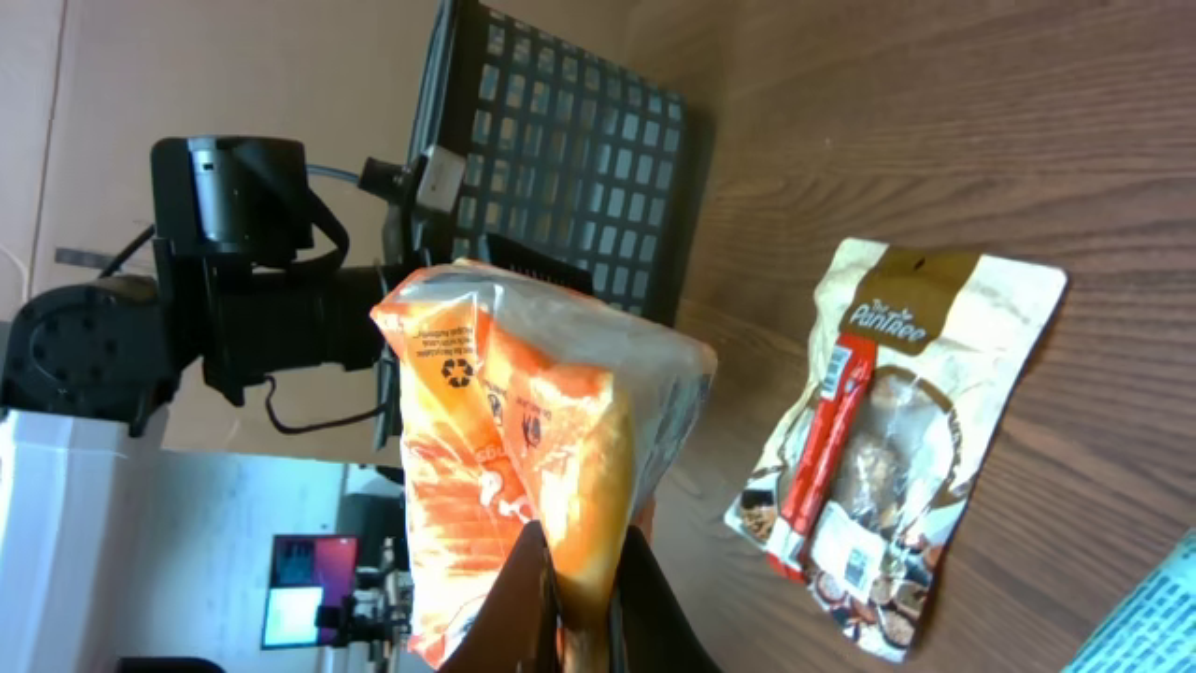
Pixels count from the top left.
To reach the packet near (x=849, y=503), which vertical direction in the picture must the barcode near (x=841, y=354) travel? Answer in JSON.
=> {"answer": "down"}
Does the packet have to move left or right to be centred horizontally in the picture? Answer in JSON.
=> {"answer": "left"}
Camera stays still; the barcode moves. Right or left to be horizontally centred? Answer in JSON.
=> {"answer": "left"}
